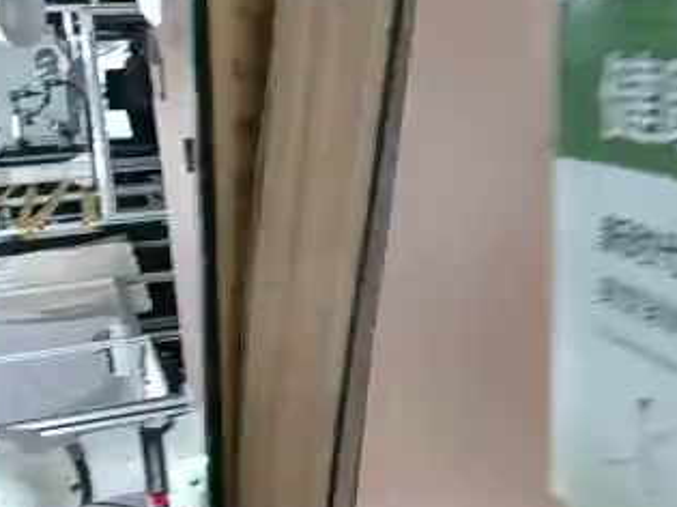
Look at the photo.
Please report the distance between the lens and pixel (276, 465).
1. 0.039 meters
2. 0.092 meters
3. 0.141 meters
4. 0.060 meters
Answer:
2. 0.092 meters
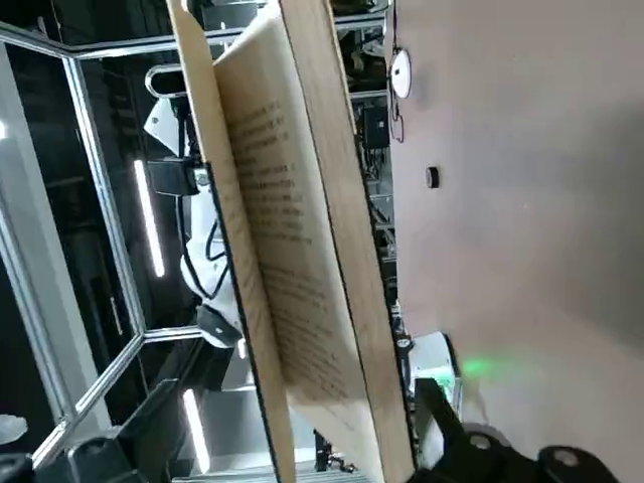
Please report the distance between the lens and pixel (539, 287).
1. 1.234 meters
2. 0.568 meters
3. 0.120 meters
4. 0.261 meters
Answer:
2. 0.568 meters
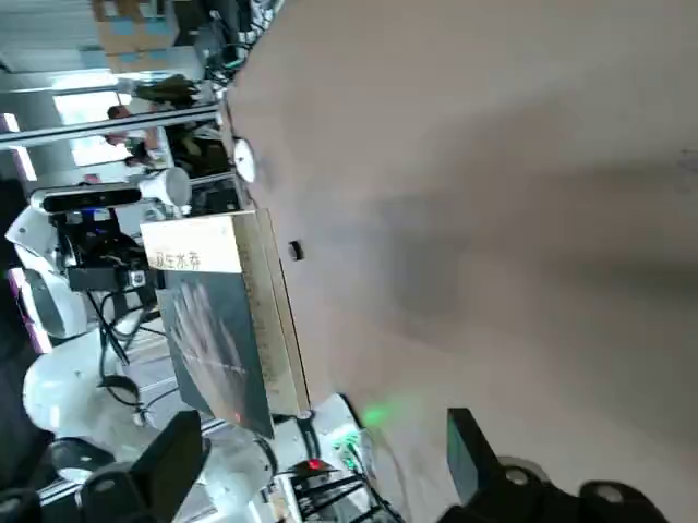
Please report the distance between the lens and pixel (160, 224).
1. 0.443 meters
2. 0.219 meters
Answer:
1. 0.443 meters
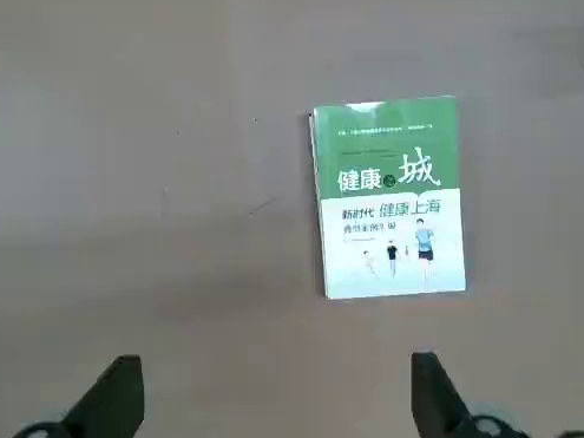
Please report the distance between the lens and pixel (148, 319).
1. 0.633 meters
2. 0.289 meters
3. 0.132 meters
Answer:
1. 0.633 meters
